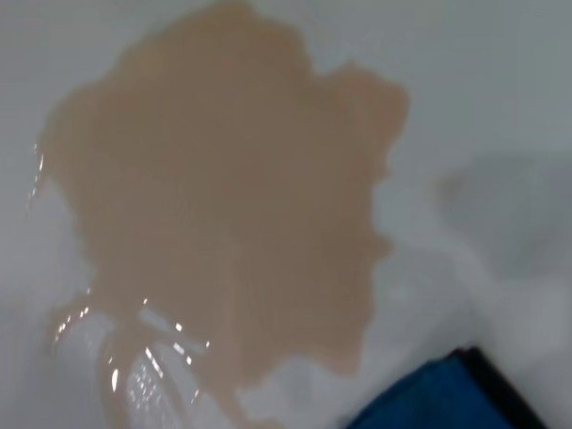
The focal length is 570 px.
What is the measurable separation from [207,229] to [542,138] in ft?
0.455

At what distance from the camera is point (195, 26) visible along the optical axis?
245 millimetres

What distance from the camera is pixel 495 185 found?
0.226 meters

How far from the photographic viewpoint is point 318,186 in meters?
0.230

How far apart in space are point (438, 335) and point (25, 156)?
7.13 inches

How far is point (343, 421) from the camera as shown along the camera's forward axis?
216mm

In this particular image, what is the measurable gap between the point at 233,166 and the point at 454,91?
9.5cm

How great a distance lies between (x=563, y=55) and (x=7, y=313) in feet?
0.810

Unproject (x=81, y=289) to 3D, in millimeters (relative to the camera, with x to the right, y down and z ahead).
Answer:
(-81, 30, 230)

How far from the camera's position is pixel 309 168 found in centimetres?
23.1

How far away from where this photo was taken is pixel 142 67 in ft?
0.796

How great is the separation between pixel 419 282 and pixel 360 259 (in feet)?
0.080

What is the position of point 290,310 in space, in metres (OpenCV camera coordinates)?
(0.002, 0.038, 0.223)

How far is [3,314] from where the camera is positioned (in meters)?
0.230

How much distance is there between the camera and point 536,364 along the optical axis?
0.215m

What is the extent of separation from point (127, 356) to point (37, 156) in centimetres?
9.0

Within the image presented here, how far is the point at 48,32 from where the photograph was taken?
248 millimetres

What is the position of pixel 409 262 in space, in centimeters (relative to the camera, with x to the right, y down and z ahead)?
(4.9, 1.9, 22.3)
